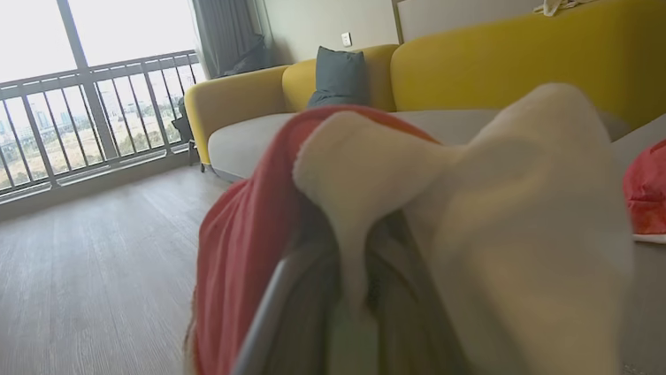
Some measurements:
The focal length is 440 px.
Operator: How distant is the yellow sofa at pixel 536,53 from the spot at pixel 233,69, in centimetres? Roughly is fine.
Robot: About 249 cm.
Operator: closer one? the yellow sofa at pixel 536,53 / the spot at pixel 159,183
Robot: The yellow sofa at pixel 536,53.
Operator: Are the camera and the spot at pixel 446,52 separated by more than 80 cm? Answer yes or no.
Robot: Yes.
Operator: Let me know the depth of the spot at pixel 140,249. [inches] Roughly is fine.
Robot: About 77 in.
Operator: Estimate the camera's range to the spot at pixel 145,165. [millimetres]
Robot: About 3353 mm.
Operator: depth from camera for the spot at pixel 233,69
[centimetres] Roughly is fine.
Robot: About 330 cm.
